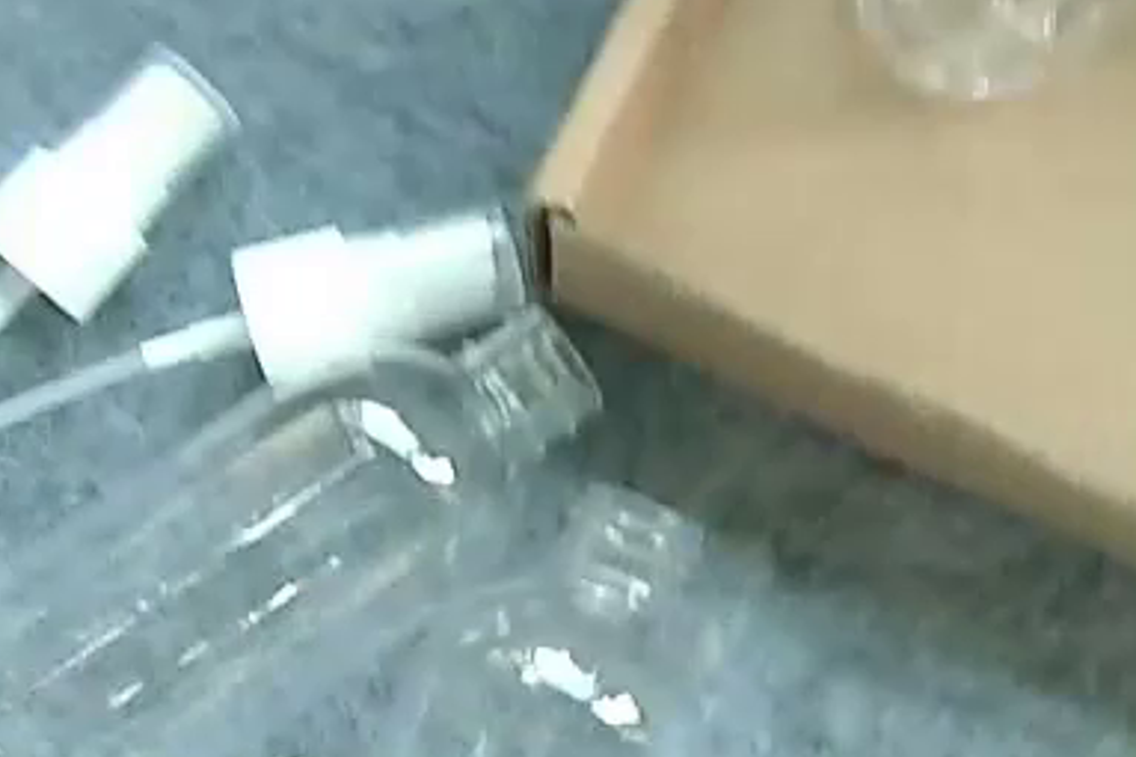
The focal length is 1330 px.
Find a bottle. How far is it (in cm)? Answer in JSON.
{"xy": [22, 731], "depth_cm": 21.2}
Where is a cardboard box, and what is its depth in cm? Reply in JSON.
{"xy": [1078, 301], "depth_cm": 20.0}
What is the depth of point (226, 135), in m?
0.218
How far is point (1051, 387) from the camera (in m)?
0.199
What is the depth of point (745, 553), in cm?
20.3
